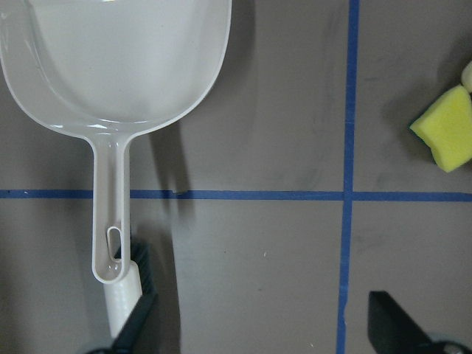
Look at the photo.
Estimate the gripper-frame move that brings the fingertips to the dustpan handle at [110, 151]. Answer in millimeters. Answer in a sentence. The hand-frame displacement from the fingertips to the dustpan handle at [110, 151] is 128 mm to the left, 66 mm up and 157 mm forward.
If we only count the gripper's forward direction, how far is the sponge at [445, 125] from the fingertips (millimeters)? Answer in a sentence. Looking down the gripper's axis, the fingertips are behind the sponge at [445, 125] by 169 mm.
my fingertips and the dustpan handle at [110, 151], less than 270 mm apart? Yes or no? Yes.
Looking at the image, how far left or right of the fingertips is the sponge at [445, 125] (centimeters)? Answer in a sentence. The sideways correction needed to align the end effector with the sponge at [445, 125] is 17.9 cm to the right.
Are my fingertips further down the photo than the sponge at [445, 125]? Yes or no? Yes.
